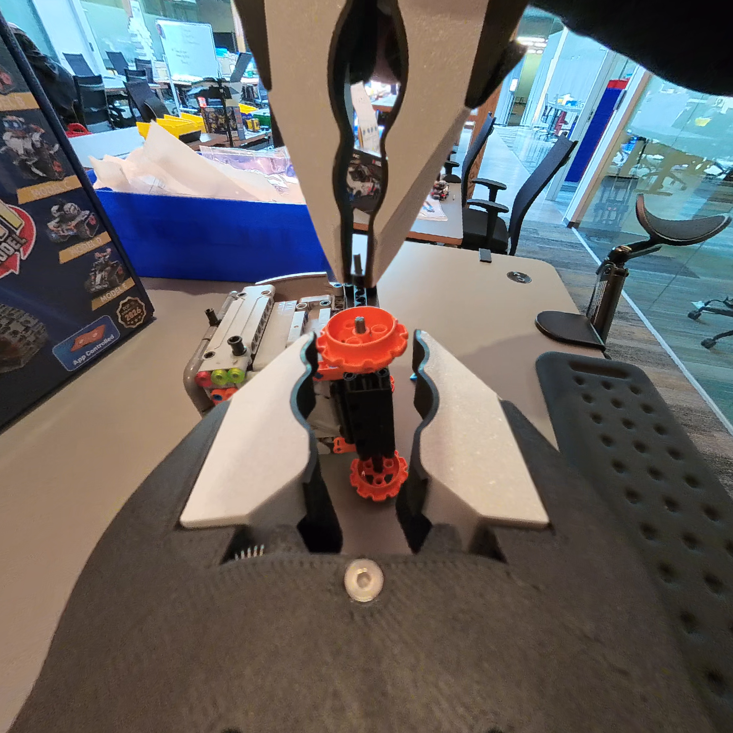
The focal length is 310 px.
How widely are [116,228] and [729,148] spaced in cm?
453.5

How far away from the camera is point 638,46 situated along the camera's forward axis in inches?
7.24

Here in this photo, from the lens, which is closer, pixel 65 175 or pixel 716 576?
pixel 716 576

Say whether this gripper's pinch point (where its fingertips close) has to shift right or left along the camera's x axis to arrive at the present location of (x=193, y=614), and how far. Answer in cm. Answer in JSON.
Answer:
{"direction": "left", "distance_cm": 2.6}

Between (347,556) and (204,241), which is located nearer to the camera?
(347,556)

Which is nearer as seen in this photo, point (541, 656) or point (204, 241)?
point (541, 656)

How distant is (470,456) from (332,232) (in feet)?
0.298

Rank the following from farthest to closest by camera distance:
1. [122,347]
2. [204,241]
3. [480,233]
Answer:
[480,233] > [204,241] > [122,347]

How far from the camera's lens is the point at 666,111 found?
2994 millimetres

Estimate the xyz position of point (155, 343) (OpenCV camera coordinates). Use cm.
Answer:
(-21.0, -2.3, 30.6)

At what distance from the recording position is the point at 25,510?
0.623 feet

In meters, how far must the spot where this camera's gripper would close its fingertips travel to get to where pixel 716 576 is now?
0.235

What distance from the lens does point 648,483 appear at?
0.208 m

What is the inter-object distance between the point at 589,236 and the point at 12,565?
4469 millimetres

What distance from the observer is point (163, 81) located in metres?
4.626

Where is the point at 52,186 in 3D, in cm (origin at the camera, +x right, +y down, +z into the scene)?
(-22.9, -13.1, 22.4)

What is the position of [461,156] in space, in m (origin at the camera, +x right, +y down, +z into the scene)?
(1.221, -2.704, 3.957)

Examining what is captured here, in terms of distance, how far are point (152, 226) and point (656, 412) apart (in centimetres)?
52.4

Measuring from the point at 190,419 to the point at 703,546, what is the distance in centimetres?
35.1

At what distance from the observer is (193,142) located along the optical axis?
219.8cm

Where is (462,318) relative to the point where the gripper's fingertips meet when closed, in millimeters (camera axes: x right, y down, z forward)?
(116, -43, 221)

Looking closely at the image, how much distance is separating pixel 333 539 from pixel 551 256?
3.546 meters

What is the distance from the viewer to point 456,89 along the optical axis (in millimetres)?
89

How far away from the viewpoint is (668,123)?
3.000 metres

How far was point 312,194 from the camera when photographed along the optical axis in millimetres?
110

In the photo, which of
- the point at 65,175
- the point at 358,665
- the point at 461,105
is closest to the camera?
the point at 358,665

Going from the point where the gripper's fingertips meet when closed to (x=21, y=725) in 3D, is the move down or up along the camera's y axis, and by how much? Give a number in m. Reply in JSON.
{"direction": "down", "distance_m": 0.061}
